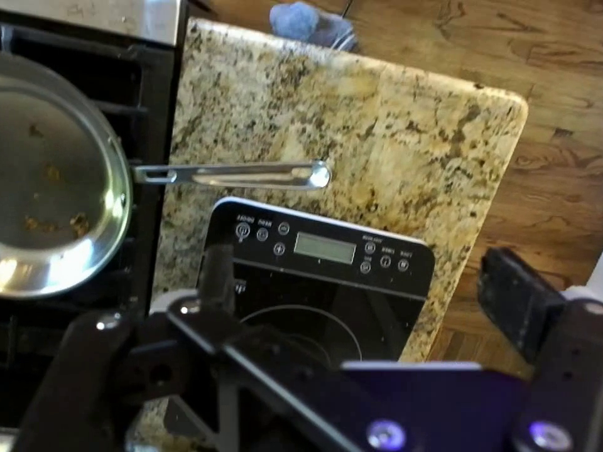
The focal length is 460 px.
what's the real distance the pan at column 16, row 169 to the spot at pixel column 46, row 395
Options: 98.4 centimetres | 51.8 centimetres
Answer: 51.8 centimetres
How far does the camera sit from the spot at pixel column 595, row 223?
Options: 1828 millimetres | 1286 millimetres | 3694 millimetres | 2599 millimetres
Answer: 1828 millimetres
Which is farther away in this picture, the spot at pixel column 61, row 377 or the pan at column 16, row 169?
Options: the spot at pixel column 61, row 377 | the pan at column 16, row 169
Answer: the pan at column 16, row 169
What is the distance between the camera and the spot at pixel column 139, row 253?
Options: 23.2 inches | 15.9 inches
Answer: 23.2 inches
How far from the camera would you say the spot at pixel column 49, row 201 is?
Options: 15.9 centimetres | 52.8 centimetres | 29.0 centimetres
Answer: 52.8 centimetres
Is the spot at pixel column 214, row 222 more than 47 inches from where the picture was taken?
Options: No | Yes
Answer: No
